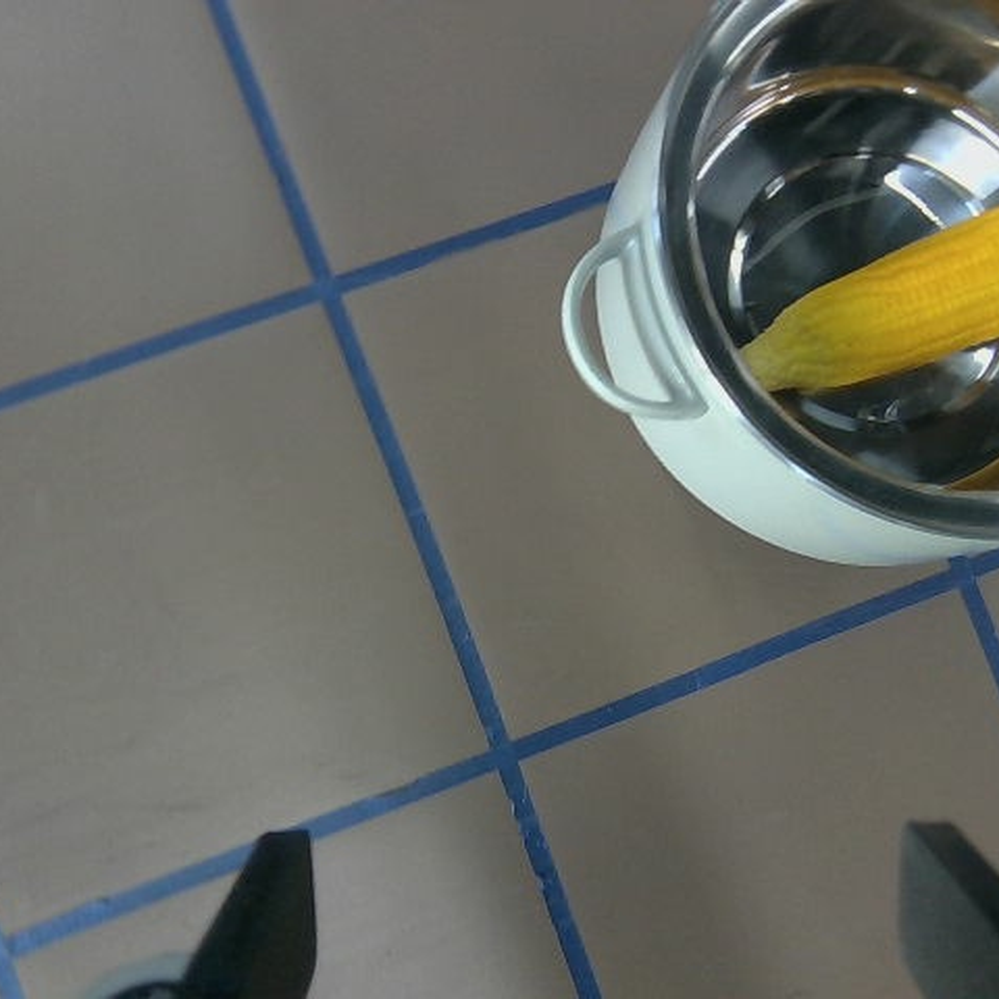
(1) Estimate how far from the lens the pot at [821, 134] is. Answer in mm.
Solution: 433 millimetres or so.
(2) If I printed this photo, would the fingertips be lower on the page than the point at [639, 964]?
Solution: No.
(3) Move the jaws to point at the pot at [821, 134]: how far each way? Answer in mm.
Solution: Move 121 millimetres right and 194 millimetres up to align with the pot at [821, 134].
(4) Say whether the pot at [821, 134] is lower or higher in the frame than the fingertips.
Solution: The pot at [821, 134] is higher in the frame.
